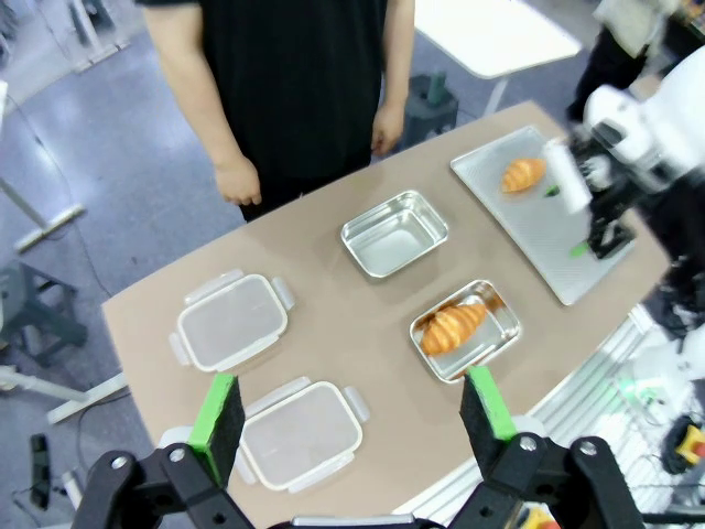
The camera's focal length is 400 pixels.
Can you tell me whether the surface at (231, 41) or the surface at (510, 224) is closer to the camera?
the surface at (231, 41)
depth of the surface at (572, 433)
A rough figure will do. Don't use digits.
seventy-six centimetres
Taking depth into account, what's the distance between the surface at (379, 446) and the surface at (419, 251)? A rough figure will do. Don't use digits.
thirty-seven centimetres
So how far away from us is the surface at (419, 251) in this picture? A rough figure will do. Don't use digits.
seventy-seven centimetres
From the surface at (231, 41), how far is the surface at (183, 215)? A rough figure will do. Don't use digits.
one hundred forty centimetres
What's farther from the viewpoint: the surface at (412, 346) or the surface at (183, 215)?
the surface at (183, 215)
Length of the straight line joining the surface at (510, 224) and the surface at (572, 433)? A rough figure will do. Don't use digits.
fifty centimetres
